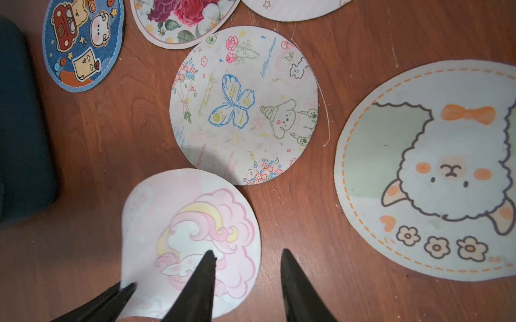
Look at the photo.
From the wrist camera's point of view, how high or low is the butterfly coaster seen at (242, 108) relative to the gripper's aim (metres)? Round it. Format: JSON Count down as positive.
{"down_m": -0.04}
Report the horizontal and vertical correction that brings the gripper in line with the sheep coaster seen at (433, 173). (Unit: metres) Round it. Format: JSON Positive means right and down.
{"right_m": 0.16, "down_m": 0.00}
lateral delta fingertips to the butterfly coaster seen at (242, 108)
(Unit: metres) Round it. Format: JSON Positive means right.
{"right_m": -0.01}
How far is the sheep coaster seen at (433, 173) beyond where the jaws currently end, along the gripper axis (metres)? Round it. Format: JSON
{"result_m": 0.08}
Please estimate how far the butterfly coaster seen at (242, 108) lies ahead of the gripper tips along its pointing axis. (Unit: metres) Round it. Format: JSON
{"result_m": 0.15}
